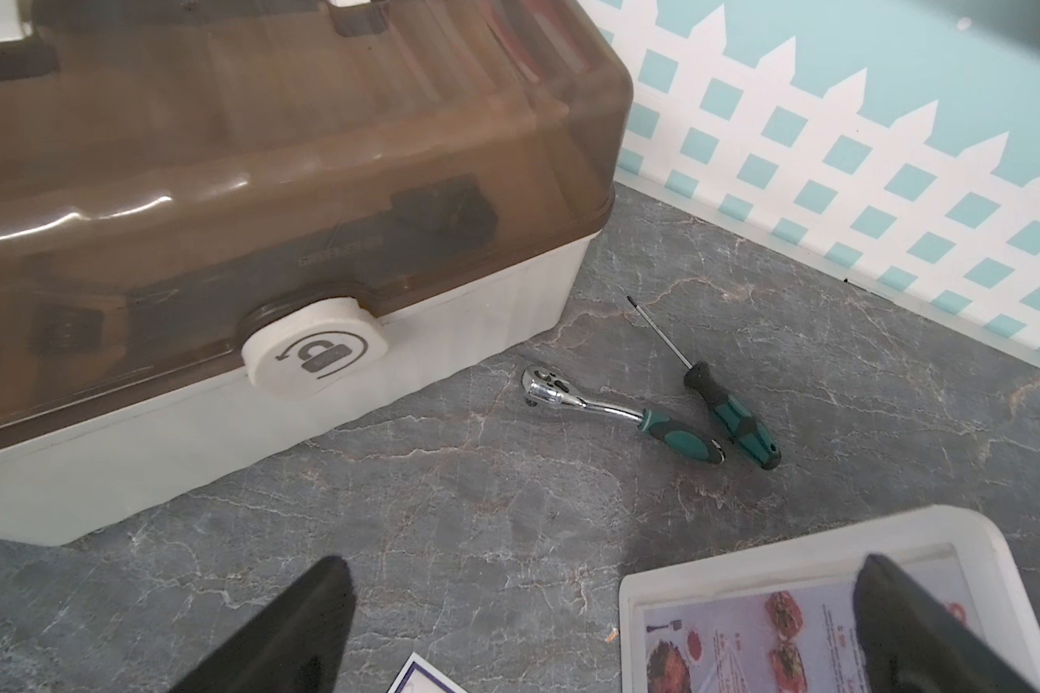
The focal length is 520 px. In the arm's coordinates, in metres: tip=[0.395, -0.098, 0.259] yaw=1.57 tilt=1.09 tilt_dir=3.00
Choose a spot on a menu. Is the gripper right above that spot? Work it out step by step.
Menu: at (758, 670)
Where the gripper would land: (486, 649)
Error right in the image ≈ 0.102 m
Error up in the image ≈ -0.010 m
Image right, in the arm's axes = (cos(yaw), sin(yaw)) = (cos(1.57), sin(1.57)) = (0.001, 1.000)
Image up, in the arm's axes = (-sin(yaw), cos(yaw)) = (-1.000, 0.001)
Move = error right × image right + error up × image up = 0.102 × (0.001, 1.000) + (-0.010) × (-1.000, 0.001) = (0.010, 0.102) m
Goal = tip + move = (0.395, -0.098) + (0.010, 0.102) = (0.405, 0.004) m
Distance to move = √(0.010² + 0.102²) = 0.102 m
Lined up (within 0.02 m)? 0.102 ≥ 0.02, so no
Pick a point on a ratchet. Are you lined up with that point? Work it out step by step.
Ratchet: at (597, 407)
Where the gripper would land: (486, 649)
Error right in the image ≈ 0.061 m
Error up in the image ≈ 0.136 m
Image right, in the arm's axes = (cos(yaw), sin(yaw)) = (cos(1.57), sin(1.57)) = (0.001, 1.000)
Image up, in the arm's axes = (-sin(yaw), cos(yaw)) = (-1.000, 0.001)
Move = error right × image right + error up × image up = 0.061 × (0.001, 1.000) + 0.136 × (-1.000, 0.001) = (-0.136, 0.061) m
Goal = tip + move = (0.395, -0.098) + (-0.136, 0.061) = (0.259, -0.037) m
Distance to move = √((-0.136)² + 0.061²) = 0.149 m
Lined up (within 0.02 m)? 0.149 ≥ 0.02, so no
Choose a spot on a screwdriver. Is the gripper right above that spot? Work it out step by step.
Screwdriver: at (729, 415)
Where the gripper would land: (486, 649)
Error right in the image ≈ 0.156 m
Error up in the image ≈ 0.134 m
Image right, in the arm's axes = (cos(yaw), sin(yaw)) = (cos(1.57), sin(1.57)) = (0.001, 1.000)
Image up, in the arm's axes = (-sin(yaw), cos(yaw)) = (-1.000, 0.001)
Move = error right × image right + error up × image up = 0.156 × (0.001, 1.000) + 0.134 × (-1.000, 0.001) = (-0.134, 0.156) m
Goal = tip + move = (0.395, -0.098) + (-0.134, 0.156) = (0.261, 0.058) m
Distance to move = √((-0.134)² + 0.156²) = 0.206 m
Lined up (within 0.02 m)? 0.206 ≥ 0.02, so no
